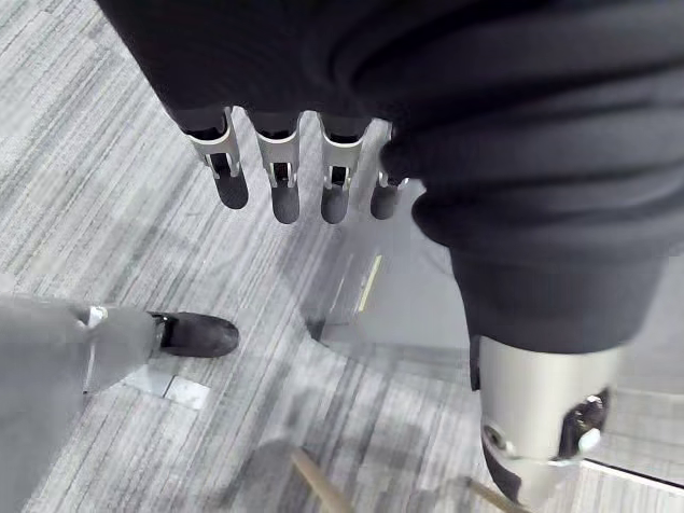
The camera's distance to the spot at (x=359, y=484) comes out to 57.2cm.
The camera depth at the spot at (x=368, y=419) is 60.1cm.
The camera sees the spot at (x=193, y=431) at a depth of 50.8cm.
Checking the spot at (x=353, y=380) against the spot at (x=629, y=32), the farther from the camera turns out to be the spot at (x=353, y=380).
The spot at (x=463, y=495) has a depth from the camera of 63.7cm.
